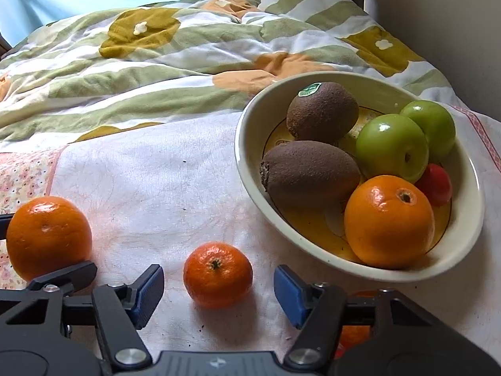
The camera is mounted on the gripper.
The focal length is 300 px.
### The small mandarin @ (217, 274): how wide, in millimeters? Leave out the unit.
39

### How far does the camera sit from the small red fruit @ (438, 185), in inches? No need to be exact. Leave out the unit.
7

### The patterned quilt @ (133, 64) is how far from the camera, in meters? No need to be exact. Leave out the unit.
0.66

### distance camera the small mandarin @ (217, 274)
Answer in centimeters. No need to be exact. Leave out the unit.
15

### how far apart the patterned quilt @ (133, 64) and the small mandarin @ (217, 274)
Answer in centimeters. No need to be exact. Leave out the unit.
67

